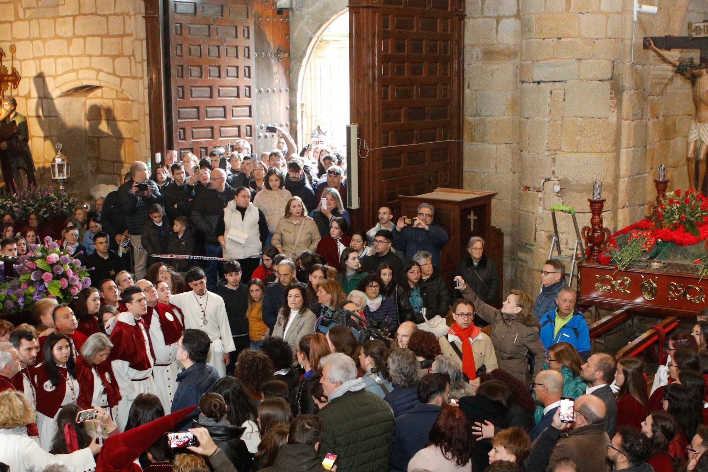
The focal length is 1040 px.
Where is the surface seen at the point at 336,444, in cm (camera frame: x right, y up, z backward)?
(-8, -103, -506)

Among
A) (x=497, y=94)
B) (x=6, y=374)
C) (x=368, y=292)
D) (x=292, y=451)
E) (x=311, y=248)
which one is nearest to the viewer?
(x=292, y=451)

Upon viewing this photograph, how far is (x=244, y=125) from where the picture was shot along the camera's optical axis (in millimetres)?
15376

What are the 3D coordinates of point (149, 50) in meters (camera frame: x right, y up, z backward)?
(-2.64, 2.38, -13.80)

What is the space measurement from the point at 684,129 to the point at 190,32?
672 centimetres

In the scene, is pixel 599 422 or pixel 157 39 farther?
pixel 157 39

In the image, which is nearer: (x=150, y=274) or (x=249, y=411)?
(x=249, y=411)

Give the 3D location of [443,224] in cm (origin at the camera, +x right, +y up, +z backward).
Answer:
(95, 12, -1104)

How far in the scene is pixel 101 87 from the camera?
1563 cm

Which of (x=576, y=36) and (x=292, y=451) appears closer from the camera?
(x=292, y=451)

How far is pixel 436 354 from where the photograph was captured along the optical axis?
20.5ft

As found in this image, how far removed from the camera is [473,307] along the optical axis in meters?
7.63

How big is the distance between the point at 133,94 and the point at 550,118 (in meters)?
6.20

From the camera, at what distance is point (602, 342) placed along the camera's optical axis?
9.41 metres

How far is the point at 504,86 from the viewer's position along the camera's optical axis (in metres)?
12.9

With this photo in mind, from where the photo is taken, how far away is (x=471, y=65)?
13.2m

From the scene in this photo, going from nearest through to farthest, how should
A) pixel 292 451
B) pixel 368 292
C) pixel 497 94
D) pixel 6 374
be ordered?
1. pixel 292 451
2. pixel 6 374
3. pixel 368 292
4. pixel 497 94

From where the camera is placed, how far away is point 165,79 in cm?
1394

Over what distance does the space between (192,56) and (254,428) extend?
9686mm

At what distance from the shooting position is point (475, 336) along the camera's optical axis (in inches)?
279

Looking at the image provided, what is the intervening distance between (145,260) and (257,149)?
242 inches

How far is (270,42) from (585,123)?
8.02m

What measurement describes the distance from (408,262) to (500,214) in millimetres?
3443
